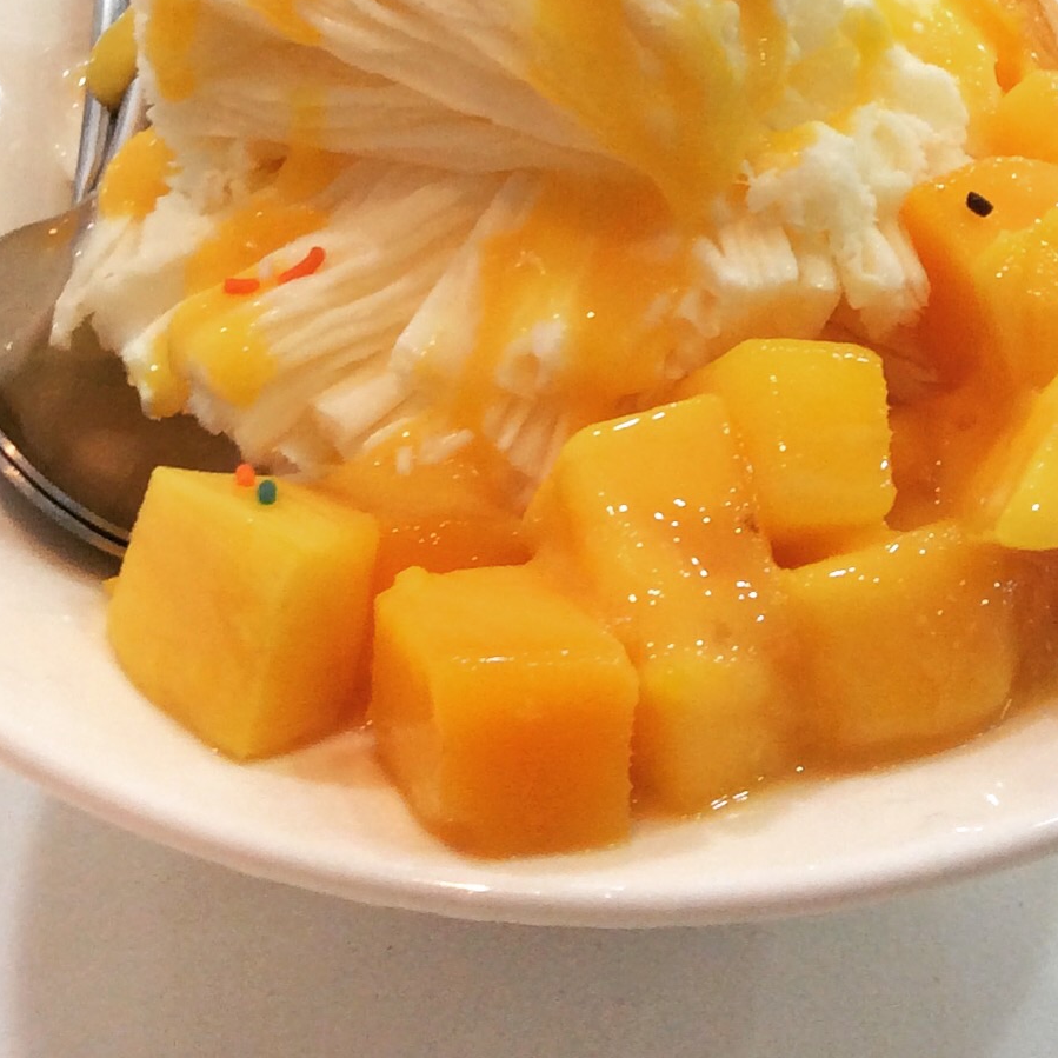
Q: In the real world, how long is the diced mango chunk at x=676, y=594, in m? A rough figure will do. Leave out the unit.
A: 0.04
